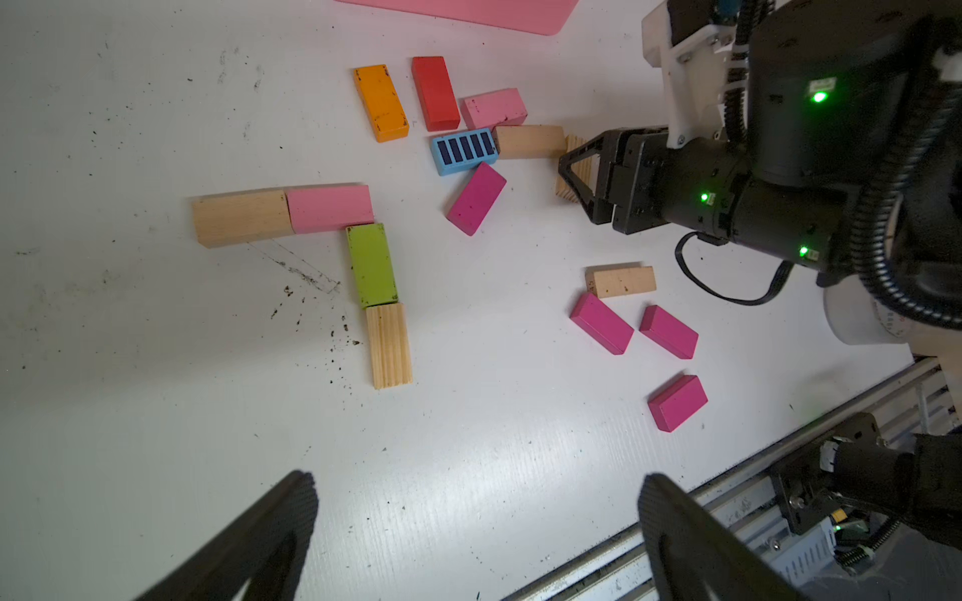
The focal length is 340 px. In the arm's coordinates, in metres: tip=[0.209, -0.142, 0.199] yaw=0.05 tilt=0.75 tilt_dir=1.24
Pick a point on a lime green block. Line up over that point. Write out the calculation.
Lime green block: at (366, 236)
Going straight down, the gripper lands at: (404, 418)
Error right in the picture ≈ -0.037 m
Error up in the picture ≈ 0.131 m
Picture right, in the arm's axes = (cos(yaw), sin(yaw)) = (cos(0.05), sin(0.05)) = (0.999, 0.050)
Picture up, in the arm's axes = (-sin(yaw), cos(yaw)) = (-0.050, 0.999)
Move = error right × picture right + error up × picture up = -0.037 × (0.999, 0.050) + 0.131 × (-0.050, 0.999) = (-0.044, 0.129) m
New position = tip + move = (0.209, -0.142) + (-0.044, 0.129) = (0.165, -0.013) m
Length of the move = √((-0.044)² + 0.129²) = 0.136 m
Lined up before the move (within 0.02 m)? 0.136 ≥ 0.02, so no
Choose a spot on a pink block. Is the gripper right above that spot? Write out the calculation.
Pink block: at (592, 316)
Going straight down, the gripper lands at: (404, 418)
Error right in the picture ≈ 0.168 m
Error up in the picture ≈ 0.081 m
Picture right, in the arm's axes = (cos(yaw), sin(yaw)) = (cos(0.05), sin(0.05)) = (0.999, 0.050)
Picture up, in the arm's axes = (-sin(yaw), cos(yaw)) = (-0.050, 0.999)
Move = error right × picture right + error up × picture up = 0.168 × (0.999, 0.050) + 0.081 × (-0.050, 0.999) = (0.164, 0.089) m
New position = tip + move = (0.209, -0.142) + (0.164, 0.089) = (0.373, -0.053) m
Length of the move = √(0.164² + 0.089²) = 0.187 m
Lined up (within 0.02 m)? 0.187 ≥ 0.02, so no
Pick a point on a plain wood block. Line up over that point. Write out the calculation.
Plain wood block: at (386, 316)
Going straight down, the gripper lands at: (404, 418)
Error right in the picture ≈ -0.018 m
Error up in the picture ≈ 0.073 m
Picture right, in the arm's axes = (cos(yaw), sin(yaw)) = (cos(0.05), sin(0.05)) = (0.999, 0.050)
Picture up, in the arm's axes = (-sin(yaw), cos(yaw)) = (-0.050, 0.999)
Move = error right × picture right + error up × picture up = -0.018 × (0.999, 0.050) + 0.073 × (-0.050, 0.999) = (-0.022, 0.072) m
New position = tip + move = (0.209, -0.142) + (-0.022, 0.072) = (0.187, -0.070) m
Length of the move = √((-0.022)² + 0.072²) = 0.075 m
Lined up before the move (within 0.02 m)? 0.075 ≥ 0.02, so no
